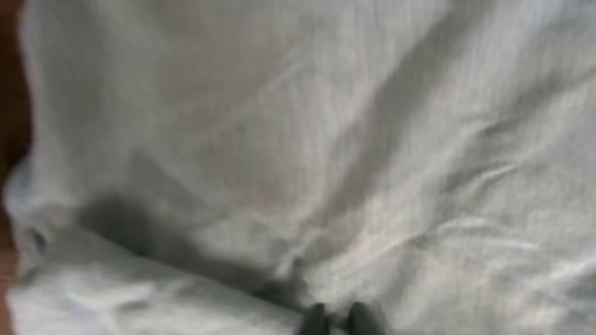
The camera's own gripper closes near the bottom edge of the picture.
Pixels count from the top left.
Operator: What's the approach-axis offset to the cloth near (423, 125) from the fingertips, in centimetres? Answer in JSON.
Robot: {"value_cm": 3.3}
Operator: How far should the hand move laterally to line up with the cloth near (423, 125), in centimetres? Answer in JSON. Count right as positive.
Robot: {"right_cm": 2.1}
Operator: What's the end-effector-frame vertical offset between the gripper's line and the cloth near (423, 125), in centimetres? Answer in JSON. Positive means down.
Robot: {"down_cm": -3.5}
